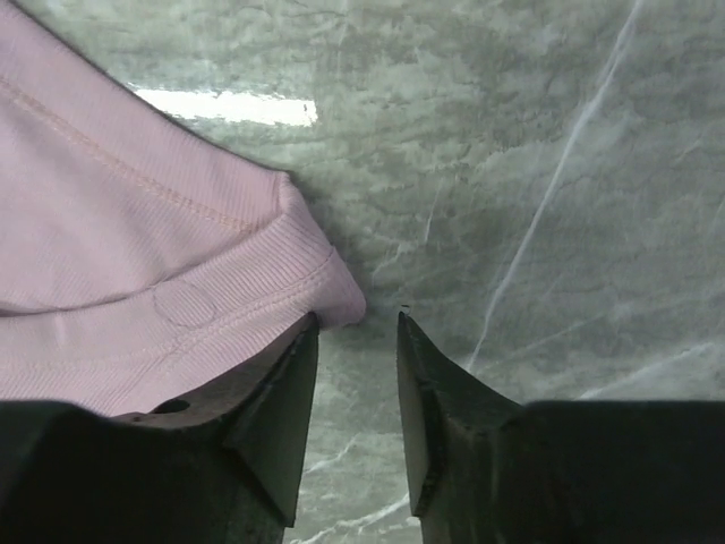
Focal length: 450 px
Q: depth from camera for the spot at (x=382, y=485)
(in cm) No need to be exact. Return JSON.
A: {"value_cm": 18}
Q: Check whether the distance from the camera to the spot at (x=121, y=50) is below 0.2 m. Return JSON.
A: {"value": true}
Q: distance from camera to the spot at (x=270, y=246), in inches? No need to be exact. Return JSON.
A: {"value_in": 6}
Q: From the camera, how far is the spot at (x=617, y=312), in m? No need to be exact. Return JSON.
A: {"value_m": 0.15}
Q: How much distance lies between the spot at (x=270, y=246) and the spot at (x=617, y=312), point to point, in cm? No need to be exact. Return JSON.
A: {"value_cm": 12}
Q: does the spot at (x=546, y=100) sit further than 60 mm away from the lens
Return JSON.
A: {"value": true}
